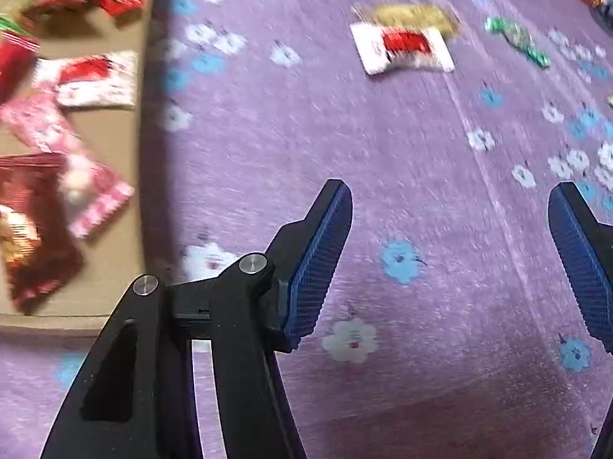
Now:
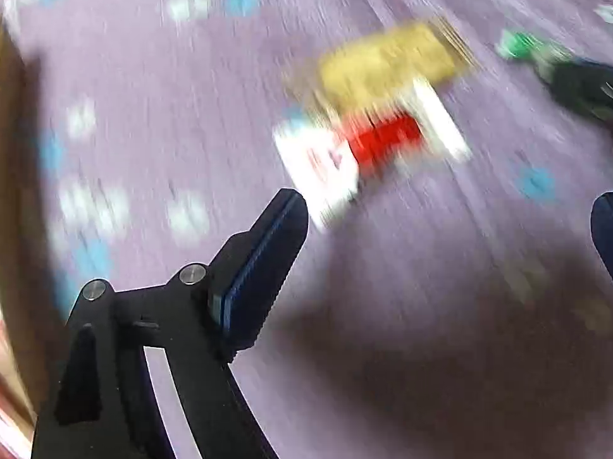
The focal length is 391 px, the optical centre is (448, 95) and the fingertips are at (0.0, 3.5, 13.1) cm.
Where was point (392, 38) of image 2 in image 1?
[417, 7]
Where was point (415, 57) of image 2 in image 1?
[430, 19]
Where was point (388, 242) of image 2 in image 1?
[404, 100]
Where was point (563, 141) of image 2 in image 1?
[509, 83]
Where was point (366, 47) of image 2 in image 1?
[402, 6]
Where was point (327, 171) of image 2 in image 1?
[377, 54]
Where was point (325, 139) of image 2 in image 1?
[382, 30]
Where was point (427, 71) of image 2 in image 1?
[436, 26]
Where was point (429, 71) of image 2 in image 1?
[437, 26]
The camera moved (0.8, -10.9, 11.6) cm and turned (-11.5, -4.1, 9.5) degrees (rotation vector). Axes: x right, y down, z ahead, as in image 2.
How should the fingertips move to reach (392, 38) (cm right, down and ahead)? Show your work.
Match in image 1: (417, 7)
Lens distortion: small
Corrected for the turn = (417, 7) rotated by (11.5, 4.1, -9.5) degrees = (422, -75)
Parallax in y = -75 − 38 = -113 px
Pixels from centre = -75 − 95 = -170 px
Depth = (focal length × move down − pixels from centre × move ahead) ÷ parallax = (391 × (-10.9) − (-170) × 11.6) ÷ (-113) = (-4261.9 − (-1972)) ÷ (-113) = -2289.9 ÷ (-113) = 20.3 cm
Right of the camera = (x − centre x) × depth ÷ focal length = (392 − 448) × 20.3 ÷ 391 = -2.9 cm
Down from the camera = (y − centre y) × depth ÷ focal length = (38 − 95) × 20.3 ÷ 391 = -3.0 cm
Offset = (right, down, depth) − fingertips = (-2.9, -3.0, 20.3) − (0.0, 3.5, 13.1) = (-2.9, -6.5, 7.2) cm
Between the fingers? no
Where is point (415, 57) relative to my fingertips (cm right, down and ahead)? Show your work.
Match in image 1: (430, 19)
Lens distortion: small
Corrected for the turn = (430, 19) rotated by (11.5, 4.1, -9.5) degrees = (438, -64)
Parallax in y = -64 − 57 = -121 px
Pixels from centre = -64 − 95 = -159 px
Depth = (focal length × move down − pixels from centre × move ahead) ÷ parallax = (391 × (-10.9) − (-159) × 11.6) ÷ (-121) = (-4261.9 − (-1844.4)) ÷ (-121) = -2417.5 ÷ (-121) = 20.0 cm
Right of the camera = (x − centre x) × depth ÷ focal length = (415 − 448) × 20.0 ÷ 391 = -1.7 cm
Down from the camera = (y − centre y) × depth ÷ focal length = (57 − 95) × 20.0 ÷ 391 = -1.9 cm
Offset = (right, down, depth) − fingertips = (-1.7, -1.9, 20.0) − (0.0, 3.5, 13.1) = (-1.7, -5.4, 6.9) cm
Between the fingers? no
